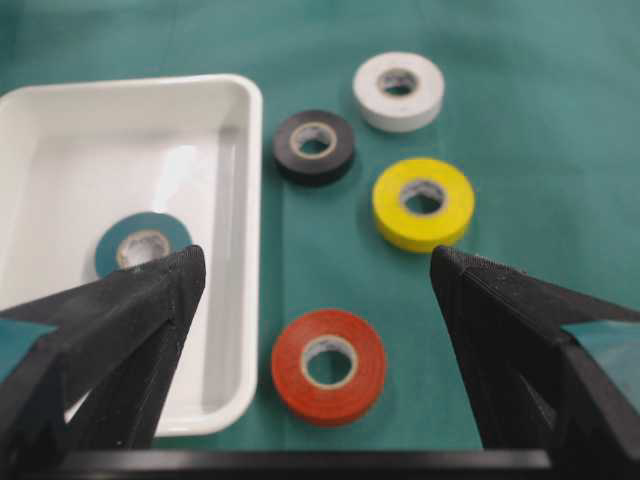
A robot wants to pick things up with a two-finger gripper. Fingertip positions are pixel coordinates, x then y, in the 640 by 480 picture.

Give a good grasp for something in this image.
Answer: [[346, 92], [449, 98]]

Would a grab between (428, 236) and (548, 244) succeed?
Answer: No

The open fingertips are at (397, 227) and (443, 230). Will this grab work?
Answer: No

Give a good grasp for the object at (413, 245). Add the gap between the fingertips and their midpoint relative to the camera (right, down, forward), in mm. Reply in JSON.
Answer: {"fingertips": [[363, 199], [480, 217]], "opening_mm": 90, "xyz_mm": [81, -21, 493]}

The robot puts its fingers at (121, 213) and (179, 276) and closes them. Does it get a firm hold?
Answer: Yes

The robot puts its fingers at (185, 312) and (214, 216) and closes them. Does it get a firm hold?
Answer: No

